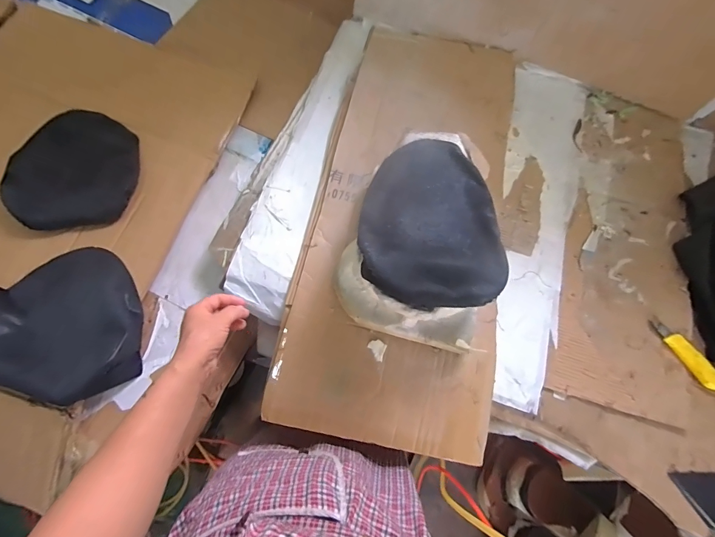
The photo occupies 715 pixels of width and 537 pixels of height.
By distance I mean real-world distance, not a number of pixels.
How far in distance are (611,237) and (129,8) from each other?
1295 millimetres

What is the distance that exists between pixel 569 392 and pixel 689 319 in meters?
0.286

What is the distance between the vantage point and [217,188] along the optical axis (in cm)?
81.6

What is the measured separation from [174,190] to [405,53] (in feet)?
1.953

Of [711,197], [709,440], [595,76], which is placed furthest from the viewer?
[595,76]

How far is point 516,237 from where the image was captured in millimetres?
734

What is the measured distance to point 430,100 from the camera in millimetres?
799

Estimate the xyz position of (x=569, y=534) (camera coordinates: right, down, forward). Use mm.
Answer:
(677, 849, 1185)

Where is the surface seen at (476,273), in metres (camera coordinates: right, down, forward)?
(0.167, 0.006, 0.522)

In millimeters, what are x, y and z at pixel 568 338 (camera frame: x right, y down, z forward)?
(385, 128, 678)

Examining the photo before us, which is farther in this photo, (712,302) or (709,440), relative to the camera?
(712,302)

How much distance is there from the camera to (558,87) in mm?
878

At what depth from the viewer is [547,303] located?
69.4 centimetres

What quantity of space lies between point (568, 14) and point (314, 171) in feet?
2.084

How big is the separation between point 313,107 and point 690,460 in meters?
0.959

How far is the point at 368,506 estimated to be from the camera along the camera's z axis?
17.62 inches

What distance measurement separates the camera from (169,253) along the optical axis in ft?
2.476

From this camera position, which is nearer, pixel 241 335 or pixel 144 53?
pixel 241 335

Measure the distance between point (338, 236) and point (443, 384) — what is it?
323mm

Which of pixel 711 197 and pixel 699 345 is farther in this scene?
pixel 711 197

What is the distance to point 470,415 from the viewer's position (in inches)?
24.53

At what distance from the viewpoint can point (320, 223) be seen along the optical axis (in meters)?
0.700

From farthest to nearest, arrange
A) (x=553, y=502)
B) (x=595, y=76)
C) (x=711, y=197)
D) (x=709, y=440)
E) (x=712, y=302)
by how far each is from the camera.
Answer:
(x=553, y=502)
(x=595, y=76)
(x=711, y=197)
(x=712, y=302)
(x=709, y=440)
